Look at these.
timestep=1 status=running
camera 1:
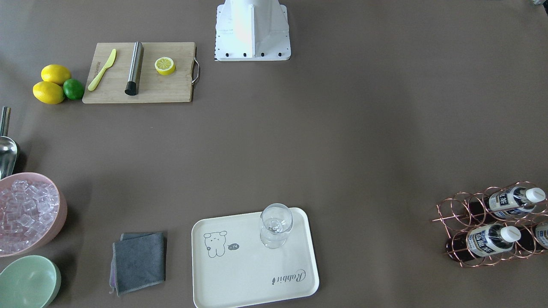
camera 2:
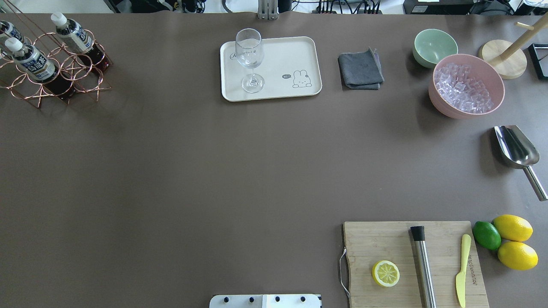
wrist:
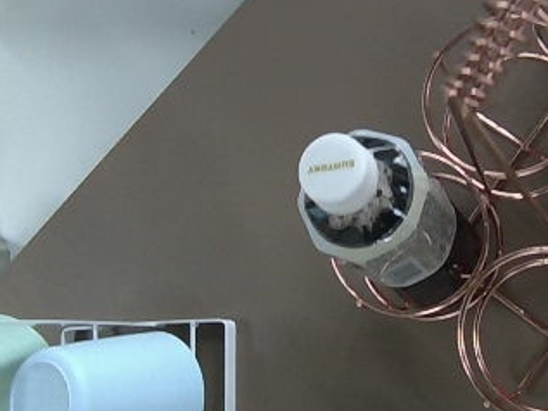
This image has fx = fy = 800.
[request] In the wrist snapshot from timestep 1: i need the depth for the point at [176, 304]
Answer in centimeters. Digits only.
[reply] 57.6
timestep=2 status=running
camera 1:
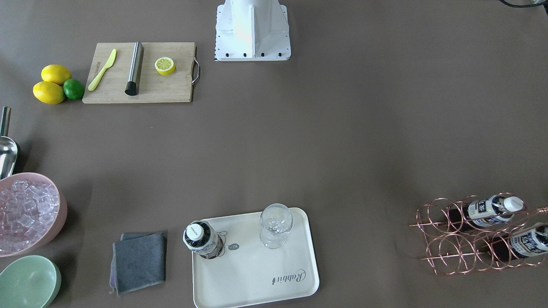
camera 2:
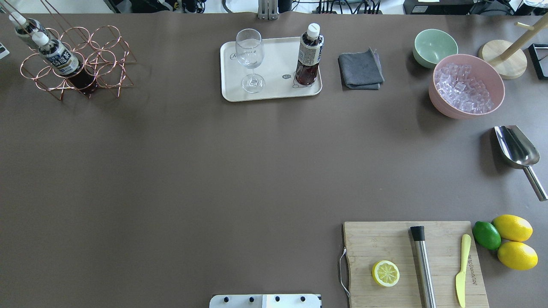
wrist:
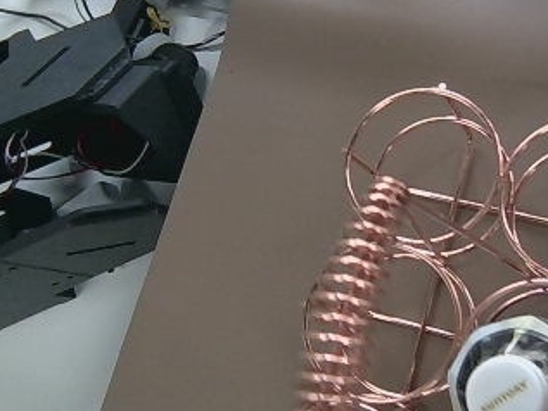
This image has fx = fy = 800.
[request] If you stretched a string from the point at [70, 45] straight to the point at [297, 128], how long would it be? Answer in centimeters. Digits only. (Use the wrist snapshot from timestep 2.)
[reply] 20.1
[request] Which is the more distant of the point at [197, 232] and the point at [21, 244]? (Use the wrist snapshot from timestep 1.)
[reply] point at [21, 244]
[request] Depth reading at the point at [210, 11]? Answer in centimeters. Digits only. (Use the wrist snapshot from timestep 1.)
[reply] 72.0
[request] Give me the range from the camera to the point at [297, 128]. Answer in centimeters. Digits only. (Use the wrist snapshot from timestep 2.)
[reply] 57.6
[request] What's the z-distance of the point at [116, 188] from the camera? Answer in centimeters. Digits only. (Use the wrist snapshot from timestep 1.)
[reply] 60.9
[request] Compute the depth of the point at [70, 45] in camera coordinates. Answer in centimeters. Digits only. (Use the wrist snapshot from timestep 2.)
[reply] 65.1
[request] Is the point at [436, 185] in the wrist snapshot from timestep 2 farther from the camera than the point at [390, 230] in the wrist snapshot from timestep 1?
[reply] Yep.
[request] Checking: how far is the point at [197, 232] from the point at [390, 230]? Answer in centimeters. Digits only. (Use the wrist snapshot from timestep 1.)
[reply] 26.9
